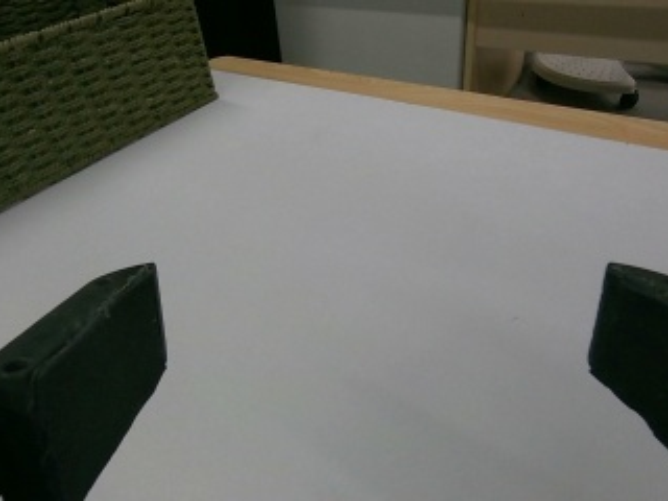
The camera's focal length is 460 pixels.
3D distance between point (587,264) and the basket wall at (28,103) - 44.7 cm
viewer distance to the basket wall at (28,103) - 38.3 cm
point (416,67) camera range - 151.9 cm
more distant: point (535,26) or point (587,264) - point (535,26)
